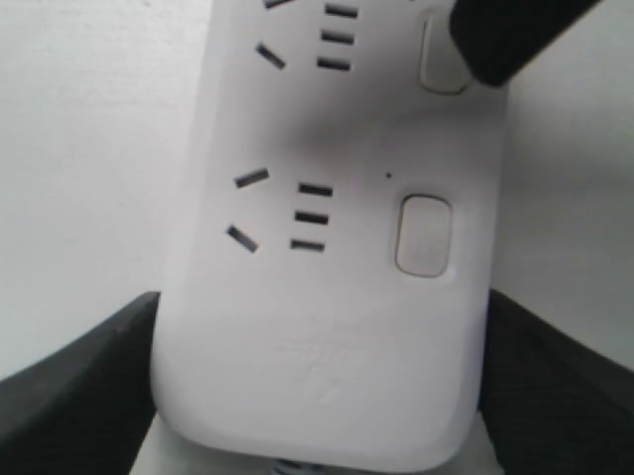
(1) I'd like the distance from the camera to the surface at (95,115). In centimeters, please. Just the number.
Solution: 13.7
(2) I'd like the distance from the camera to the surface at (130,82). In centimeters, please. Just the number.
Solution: 13.9
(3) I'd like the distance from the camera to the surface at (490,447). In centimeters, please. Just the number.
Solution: 13.2
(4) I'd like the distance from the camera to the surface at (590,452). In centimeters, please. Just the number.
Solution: 7.4
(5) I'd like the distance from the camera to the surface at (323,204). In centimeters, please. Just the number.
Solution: 10.2
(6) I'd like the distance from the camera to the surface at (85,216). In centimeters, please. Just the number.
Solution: 13.3
